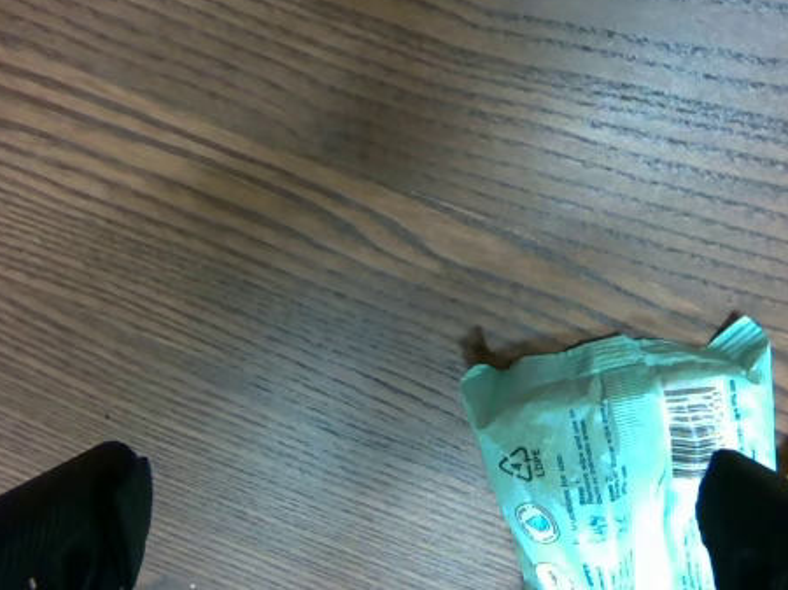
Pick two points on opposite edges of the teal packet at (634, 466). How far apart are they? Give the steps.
Physical span ≈ 7.3 cm
Opposite edges: (492, 487), (773, 446)
Apparent span = √((773 - 492)² + (487 - 446)²) = 284 px
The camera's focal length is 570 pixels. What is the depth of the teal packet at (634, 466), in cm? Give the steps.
Depth = focal length · physical span / apparent span = 570 · 7.3 / 284 = 14.7 cm
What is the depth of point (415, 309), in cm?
16.6
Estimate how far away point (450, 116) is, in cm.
14.9
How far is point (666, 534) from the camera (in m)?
0.147
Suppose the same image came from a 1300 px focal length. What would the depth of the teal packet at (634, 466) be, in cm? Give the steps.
Depth = focal length · physical span / apparent span = 1300 · 7.3 / 284 = 33.4 cm
